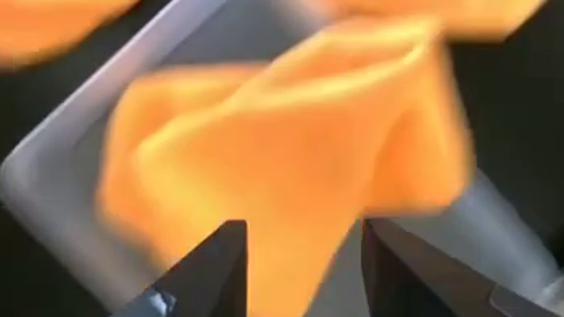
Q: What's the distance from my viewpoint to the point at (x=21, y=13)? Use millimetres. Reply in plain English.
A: In camera coordinates, the point at (x=21, y=13) has a depth of 323 mm.
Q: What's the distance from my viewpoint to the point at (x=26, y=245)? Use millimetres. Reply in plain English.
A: In camera coordinates, the point at (x=26, y=245) has a depth of 347 mm.
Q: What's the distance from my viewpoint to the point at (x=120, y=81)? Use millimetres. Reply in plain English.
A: In camera coordinates, the point at (x=120, y=81) has a depth of 323 mm.
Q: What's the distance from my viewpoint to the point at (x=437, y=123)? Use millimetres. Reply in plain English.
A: In camera coordinates, the point at (x=437, y=123) has a depth of 257 mm.
